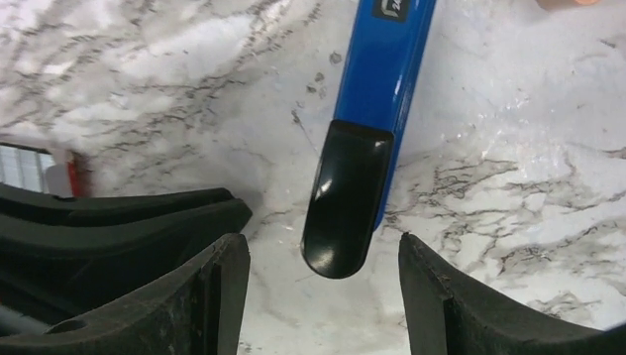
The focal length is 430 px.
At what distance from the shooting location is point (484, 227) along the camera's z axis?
0.709 feet

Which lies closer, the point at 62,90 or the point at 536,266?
the point at 536,266

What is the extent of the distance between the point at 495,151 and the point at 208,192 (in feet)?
0.476

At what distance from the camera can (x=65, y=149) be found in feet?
0.841

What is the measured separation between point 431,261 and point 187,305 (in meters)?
0.060

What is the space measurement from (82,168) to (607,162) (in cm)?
28.0

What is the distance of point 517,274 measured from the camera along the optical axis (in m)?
0.220

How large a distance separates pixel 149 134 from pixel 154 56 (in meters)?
0.042

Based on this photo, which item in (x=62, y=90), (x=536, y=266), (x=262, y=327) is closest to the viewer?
(x=536, y=266)

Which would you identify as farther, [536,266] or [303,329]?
[303,329]

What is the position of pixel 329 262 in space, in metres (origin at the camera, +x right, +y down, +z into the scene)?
(0.007, 0.034, 0.170)

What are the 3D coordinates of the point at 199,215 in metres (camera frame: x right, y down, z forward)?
(-0.052, 0.018, 0.201)

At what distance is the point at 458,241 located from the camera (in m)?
0.221

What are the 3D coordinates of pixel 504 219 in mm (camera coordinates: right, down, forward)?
(98, 21, 212)

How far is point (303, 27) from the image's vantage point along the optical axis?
0.205 meters

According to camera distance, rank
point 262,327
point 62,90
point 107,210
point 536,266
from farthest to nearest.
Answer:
point 262,327
point 62,90
point 536,266
point 107,210

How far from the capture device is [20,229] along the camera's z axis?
0.144 meters

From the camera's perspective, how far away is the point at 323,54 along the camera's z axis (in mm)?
207

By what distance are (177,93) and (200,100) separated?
13 millimetres

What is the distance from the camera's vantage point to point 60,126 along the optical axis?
25.1 cm

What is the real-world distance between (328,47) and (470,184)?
9.7cm

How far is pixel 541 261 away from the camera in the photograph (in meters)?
0.215

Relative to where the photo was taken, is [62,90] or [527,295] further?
[62,90]
